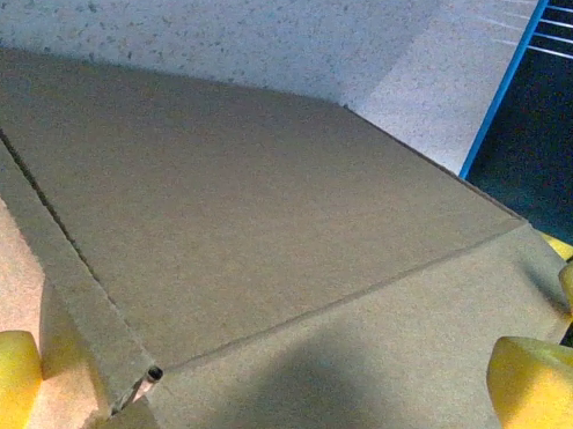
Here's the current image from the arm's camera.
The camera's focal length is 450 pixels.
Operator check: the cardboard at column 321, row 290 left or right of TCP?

right

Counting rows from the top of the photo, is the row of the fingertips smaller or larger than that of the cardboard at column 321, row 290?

larger

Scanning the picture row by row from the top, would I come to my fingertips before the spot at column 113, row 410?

yes

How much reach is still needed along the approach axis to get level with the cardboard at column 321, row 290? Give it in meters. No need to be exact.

0.03 m

